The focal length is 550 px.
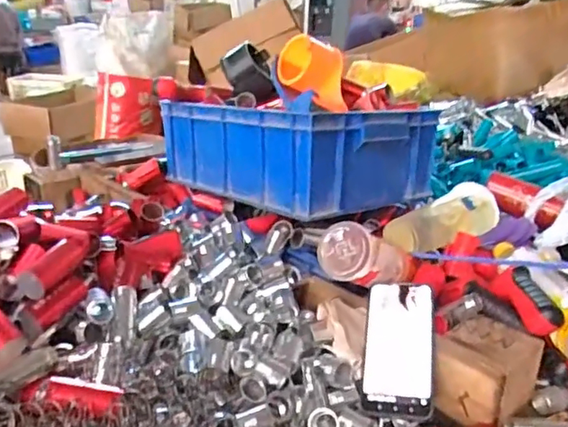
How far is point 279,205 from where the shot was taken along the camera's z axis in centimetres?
76.5

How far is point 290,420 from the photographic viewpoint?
1.815 feet

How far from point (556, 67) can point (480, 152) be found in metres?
0.943

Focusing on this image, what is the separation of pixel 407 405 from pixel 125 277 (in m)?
0.333

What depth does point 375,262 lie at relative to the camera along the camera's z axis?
0.637 m

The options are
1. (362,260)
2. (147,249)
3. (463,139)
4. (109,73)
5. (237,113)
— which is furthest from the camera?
(109,73)

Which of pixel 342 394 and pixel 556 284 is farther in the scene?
pixel 556 284

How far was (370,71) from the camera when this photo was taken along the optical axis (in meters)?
2.732

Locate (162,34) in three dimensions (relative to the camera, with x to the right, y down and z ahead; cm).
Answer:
(-58.6, -86.5, 264.5)

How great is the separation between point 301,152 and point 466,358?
31.9 cm

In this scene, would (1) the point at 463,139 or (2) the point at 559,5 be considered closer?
(1) the point at 463,139

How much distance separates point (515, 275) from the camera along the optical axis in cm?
68.6

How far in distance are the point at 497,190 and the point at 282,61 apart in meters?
0.453

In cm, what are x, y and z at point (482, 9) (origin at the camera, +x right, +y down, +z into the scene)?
(73.9, -76.1, 203.9)

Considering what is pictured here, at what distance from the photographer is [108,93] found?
2.713m

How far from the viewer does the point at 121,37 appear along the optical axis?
103.18 inches

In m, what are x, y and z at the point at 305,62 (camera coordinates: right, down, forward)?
(0.030, -0.209, 0.757)

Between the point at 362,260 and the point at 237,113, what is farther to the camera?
the point at 237,113

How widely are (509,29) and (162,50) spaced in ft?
5.233

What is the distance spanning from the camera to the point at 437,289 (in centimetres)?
73.6

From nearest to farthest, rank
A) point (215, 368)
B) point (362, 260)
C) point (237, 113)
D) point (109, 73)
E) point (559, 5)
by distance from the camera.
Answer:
point (215, 368), point (362, 260), point (237, 113), point (559, 5), point (109, 73)

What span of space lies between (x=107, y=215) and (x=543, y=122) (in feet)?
4.175

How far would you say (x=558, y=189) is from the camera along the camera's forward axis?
813mm
